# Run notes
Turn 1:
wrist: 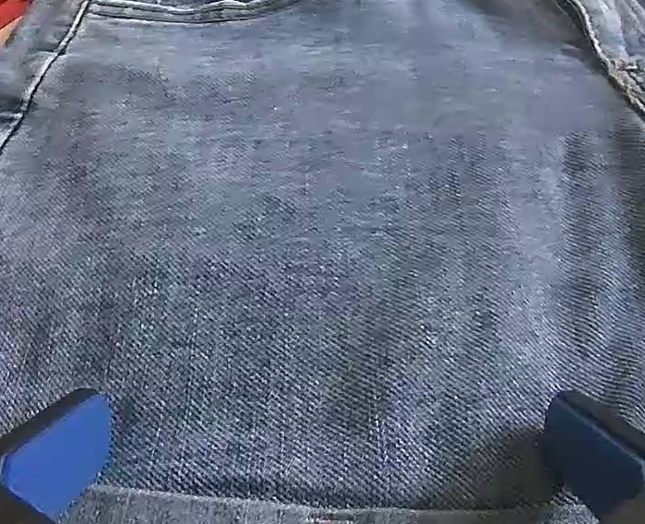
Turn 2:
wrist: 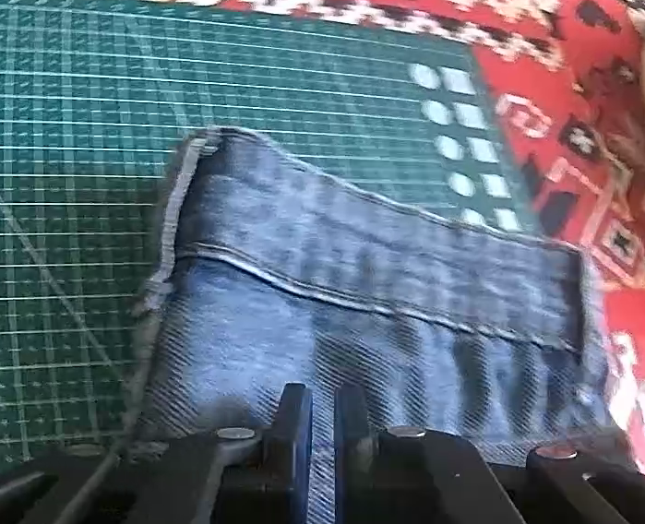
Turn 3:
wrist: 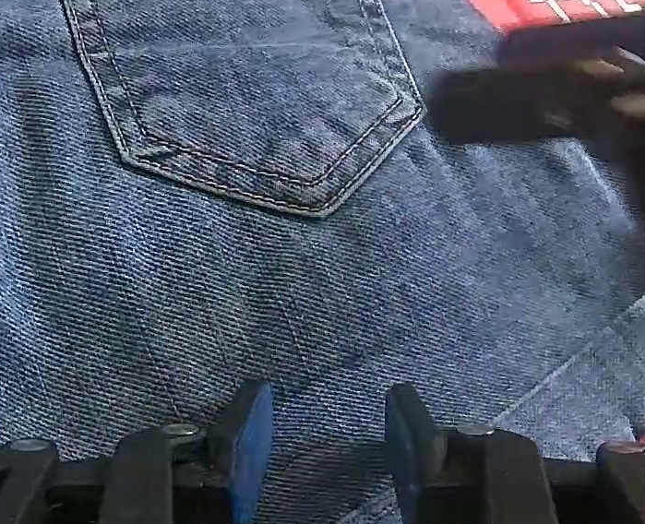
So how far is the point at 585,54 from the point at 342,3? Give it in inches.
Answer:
5in
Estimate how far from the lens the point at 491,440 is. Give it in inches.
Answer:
4in
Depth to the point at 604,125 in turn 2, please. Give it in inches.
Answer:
14in
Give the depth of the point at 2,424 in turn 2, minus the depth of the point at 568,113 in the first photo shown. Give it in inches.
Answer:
-2in
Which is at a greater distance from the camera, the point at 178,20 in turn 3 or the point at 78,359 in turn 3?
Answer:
the point at 178,20 in turn 3
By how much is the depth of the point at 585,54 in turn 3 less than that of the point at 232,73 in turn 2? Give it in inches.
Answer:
4in
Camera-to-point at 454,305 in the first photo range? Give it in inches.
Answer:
7in
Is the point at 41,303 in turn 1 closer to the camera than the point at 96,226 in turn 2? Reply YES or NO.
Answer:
YES
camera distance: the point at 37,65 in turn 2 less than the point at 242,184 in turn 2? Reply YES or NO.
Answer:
NO
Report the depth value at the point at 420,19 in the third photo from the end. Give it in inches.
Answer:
10in
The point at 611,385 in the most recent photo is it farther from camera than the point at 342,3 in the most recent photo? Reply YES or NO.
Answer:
NO
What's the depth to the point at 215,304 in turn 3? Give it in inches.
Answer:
7in
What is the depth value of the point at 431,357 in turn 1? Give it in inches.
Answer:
7in
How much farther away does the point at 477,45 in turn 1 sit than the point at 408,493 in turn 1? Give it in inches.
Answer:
4in
